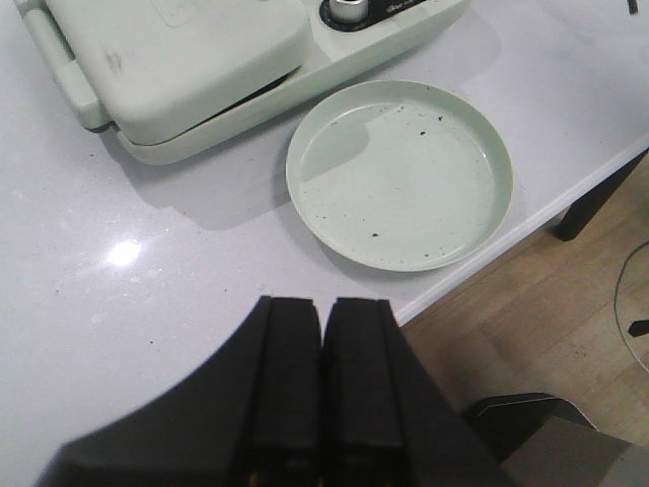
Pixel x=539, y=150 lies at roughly 17 in from the camera.
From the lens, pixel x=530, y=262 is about 49 in away.
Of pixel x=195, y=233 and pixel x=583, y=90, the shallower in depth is pixel x=195, y=233.
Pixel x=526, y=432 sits 36 in from the camera.
